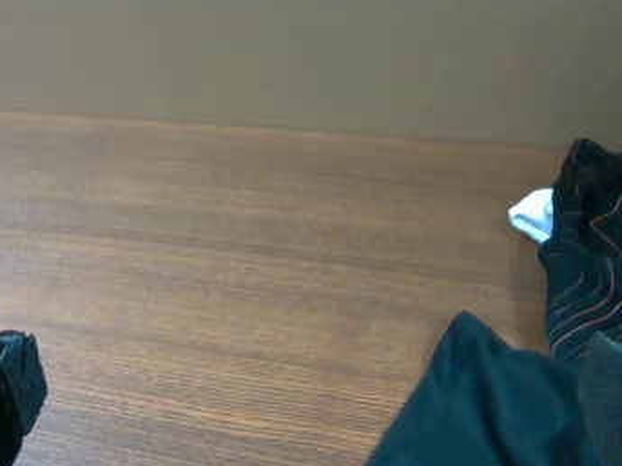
Input: Which way is the white cloth @ [532, 211] from the gripper, left or right?
Output: right
Input: need to line up on the black fabric @ [488, 419], how much each way
Output: right by 9.1 cm, then down by 18.4 cm
Input: if the hand moves 20 cm straight ahead, does it still fall short of the white cloth @ [532, 211]
Output: yep
